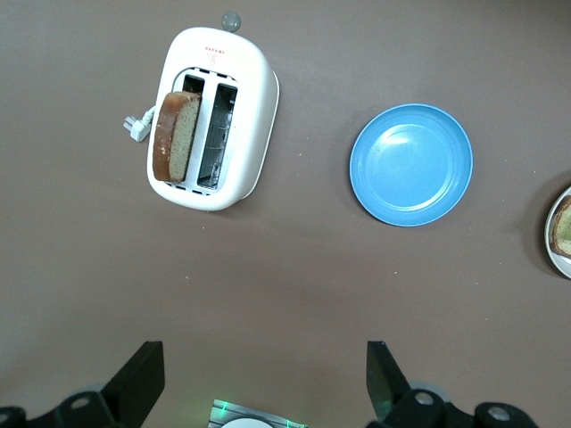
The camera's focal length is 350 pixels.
Q1. Which sideways direction, right or left, would not bring the gripper nearer to the toaster at column 212, row 62 as the camera sees it?
A1. right

Q2. Which sideways error, right or left from the camera's view, does the gripper have when the toaster at column 212, row 62 is the reference?
A2. right

